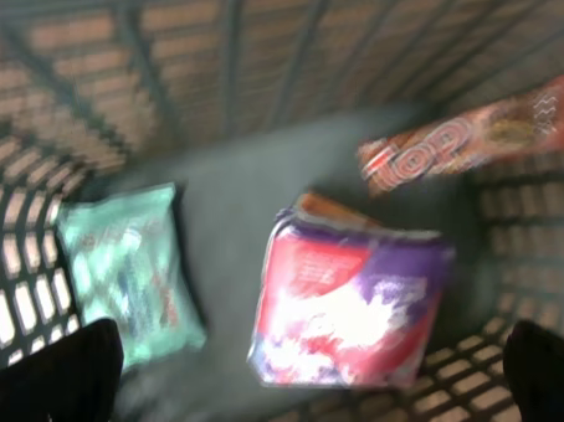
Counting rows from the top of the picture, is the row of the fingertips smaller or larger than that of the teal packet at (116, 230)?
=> The row number is larger for the fingertips.
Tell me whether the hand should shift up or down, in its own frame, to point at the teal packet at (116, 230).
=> Move the gripper down.
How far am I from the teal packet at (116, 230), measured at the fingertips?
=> I'd put it at 27.2 cm.
